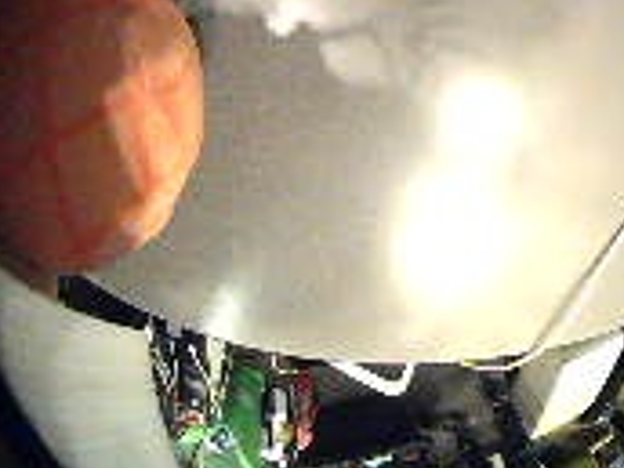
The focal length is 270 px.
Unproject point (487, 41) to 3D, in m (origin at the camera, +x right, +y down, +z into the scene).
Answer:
(0.089, -0.105, 0.101)

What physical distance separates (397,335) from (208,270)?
11.9 centimetres

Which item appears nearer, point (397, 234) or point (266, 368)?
point (397, 234)

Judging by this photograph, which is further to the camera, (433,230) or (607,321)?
(607,321)

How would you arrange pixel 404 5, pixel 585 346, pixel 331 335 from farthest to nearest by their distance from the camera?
pixel 585 346 → pixel 331 335 → pixel 404 5

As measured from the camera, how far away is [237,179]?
0.464ft

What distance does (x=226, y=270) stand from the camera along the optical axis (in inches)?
6.34

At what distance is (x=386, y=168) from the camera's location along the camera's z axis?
13.4 cm

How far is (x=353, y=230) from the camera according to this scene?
14.8 cm

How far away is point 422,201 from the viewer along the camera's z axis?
0.460ft

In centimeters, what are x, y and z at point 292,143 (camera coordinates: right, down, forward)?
(-1.1, -4.2, 13.3)

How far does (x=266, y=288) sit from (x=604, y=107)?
269 mm

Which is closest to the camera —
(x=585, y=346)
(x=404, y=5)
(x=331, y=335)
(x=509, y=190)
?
(x=404, y=5)

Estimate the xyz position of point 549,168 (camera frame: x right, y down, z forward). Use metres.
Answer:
(0.152, -0.035, 0.127)

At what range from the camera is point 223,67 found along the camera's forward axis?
121 mm

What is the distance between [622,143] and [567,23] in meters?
0.122

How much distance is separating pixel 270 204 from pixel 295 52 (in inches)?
2.96

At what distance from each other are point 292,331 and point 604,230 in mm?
261

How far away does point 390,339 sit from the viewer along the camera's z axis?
17.7 cm

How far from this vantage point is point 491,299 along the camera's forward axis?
0.167 metres

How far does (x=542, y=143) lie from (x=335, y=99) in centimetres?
13.4

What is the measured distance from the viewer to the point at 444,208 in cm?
14.1

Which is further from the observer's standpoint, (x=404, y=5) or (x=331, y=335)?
(x=331, y=335)
